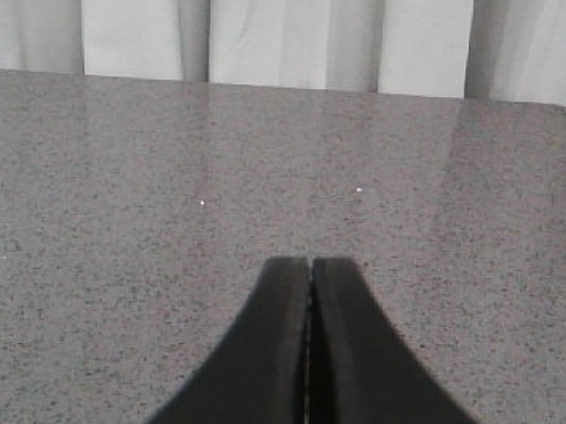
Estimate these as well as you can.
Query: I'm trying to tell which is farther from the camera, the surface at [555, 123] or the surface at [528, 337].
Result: surface at [555, 123]
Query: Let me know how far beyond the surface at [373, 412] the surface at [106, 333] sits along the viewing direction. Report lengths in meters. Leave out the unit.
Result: 0.420
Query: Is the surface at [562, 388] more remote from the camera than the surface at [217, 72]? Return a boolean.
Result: false
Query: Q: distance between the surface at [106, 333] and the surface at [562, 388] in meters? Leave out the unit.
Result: 0.275
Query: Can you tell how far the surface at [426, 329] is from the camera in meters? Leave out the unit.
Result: 0.509
